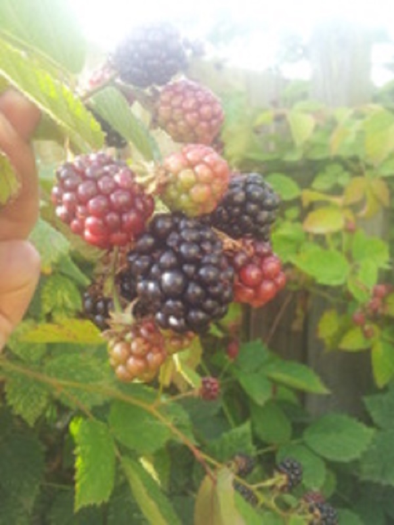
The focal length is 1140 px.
How wide is the small blackberry in background at pixel (x=246, y=208), so I know how far to open the claw? In centimeters, please. Format: JSON

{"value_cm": 1.6}

The red-tinged leaf at pixel (x=64, y=333) is how far from the green leaf at pixel (x=92, y=462)? In centimeters, please. Format: JSON

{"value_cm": 6.1}

I'd like to know the width of the berry cluster at pixel (x=100, y=201). In centimeters, please. Format: JSON

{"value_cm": 1.9}

Is the ripe black blackberry at pixel (x=181, y=273)'s width under 1.1 centimeters? Format: JSON

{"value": false}

Tell me the distance from the viewpoint to the berry cluster at pixel (x=100, y=201). In centimeters, please. Format: JSON

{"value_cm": 26.2}

What's the z-distance of the red-tinged leaf at pixel (x=64, y=333) from the camera? In centimeters, please. Format: JSON

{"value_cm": 32.7}

